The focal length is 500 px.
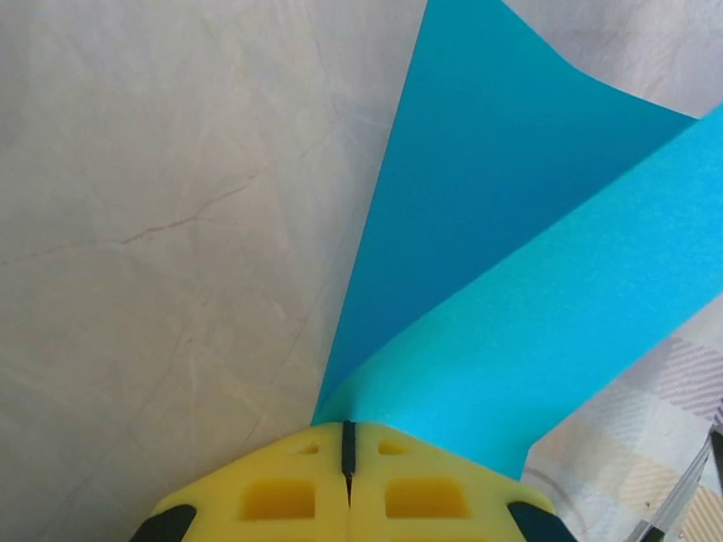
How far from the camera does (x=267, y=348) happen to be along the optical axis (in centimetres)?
7.5

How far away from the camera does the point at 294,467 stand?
7.2cm

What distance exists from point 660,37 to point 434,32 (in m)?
0.10

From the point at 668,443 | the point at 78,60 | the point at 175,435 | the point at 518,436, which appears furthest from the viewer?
the point at 668,443

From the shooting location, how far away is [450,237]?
0.08m

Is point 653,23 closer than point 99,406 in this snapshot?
No

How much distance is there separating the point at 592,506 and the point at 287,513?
0.820 ft

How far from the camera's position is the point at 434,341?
0.297 ft

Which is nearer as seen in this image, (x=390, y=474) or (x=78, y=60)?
(x=78, y=60)

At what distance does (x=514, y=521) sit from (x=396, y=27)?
0.224ft

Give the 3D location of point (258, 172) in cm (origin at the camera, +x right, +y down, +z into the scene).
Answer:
(-1.4, -1.3, 6.4)

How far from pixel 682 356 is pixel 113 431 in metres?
0.34

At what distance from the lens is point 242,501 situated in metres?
0.07

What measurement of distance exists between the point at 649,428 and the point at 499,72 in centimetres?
29.9

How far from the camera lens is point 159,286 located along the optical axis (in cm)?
5.9

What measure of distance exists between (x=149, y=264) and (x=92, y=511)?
0.110ft

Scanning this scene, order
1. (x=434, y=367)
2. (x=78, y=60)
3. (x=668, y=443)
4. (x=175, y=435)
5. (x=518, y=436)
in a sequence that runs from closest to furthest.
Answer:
(x=78, y=60)
(x=175, y=435)
(x=434, y=367)
(x=518, y=436)
(x=668, y=443)

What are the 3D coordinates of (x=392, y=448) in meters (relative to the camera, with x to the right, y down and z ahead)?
(0.005, 0.028, 0.079)

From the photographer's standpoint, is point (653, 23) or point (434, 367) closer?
point (434, 367)

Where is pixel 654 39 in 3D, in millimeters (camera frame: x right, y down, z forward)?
(82, -64, 138)

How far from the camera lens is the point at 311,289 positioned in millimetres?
77

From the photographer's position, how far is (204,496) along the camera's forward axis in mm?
64

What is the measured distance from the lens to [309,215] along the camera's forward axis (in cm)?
7.2
